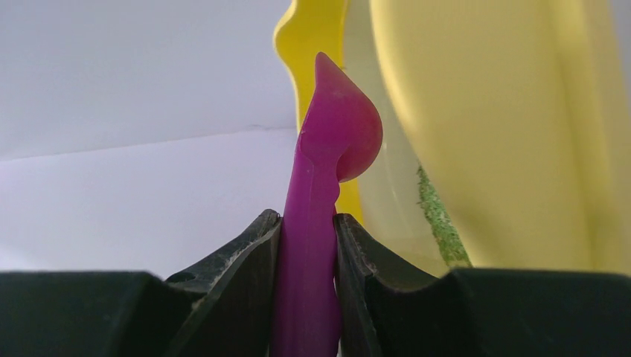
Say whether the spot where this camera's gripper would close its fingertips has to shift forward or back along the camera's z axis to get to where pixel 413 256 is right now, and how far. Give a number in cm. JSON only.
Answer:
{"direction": "forward", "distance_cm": 21.5}

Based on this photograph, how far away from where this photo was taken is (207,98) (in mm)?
838

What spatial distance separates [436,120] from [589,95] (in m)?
0.053

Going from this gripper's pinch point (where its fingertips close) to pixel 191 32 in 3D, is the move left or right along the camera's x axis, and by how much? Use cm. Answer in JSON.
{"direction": "left", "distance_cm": 22.9}

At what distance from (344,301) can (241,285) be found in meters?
0.039

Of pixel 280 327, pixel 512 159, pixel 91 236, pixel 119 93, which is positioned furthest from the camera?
pixel 91 236

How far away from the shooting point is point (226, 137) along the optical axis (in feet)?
3.465

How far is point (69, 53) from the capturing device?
1.945ft

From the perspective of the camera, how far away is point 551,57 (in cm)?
12.2

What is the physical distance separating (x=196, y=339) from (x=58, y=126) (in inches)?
39.60

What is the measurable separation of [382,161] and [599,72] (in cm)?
27.5

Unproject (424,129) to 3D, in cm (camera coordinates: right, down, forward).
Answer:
(4.4, -1.8, 12.5)

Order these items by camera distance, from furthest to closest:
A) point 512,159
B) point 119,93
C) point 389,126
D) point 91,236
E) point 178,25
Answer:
point 91,236
point 119,93
point 178,25
point 389,126
point 512,159

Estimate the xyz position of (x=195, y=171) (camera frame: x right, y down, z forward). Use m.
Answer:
(-0.369, -0.017, 1.005)

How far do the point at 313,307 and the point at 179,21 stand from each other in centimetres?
62.9

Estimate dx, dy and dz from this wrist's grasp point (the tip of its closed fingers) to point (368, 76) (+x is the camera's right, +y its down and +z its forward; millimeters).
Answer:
(69, -138, 232)

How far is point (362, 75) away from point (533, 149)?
28.4cm

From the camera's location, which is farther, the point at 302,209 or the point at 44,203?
the point at 44,203

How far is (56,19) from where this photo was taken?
0.522 metres

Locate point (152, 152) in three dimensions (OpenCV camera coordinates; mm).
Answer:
(-503, -78, 999)

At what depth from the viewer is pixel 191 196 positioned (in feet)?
3.213

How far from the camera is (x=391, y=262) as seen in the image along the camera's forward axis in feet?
0.275

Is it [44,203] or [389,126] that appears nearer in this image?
[389,126]

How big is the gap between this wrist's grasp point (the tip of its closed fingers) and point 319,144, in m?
0.034

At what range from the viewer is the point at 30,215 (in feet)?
2.925

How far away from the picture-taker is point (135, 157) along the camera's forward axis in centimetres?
98.7

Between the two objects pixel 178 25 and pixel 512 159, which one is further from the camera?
pixel 178 25
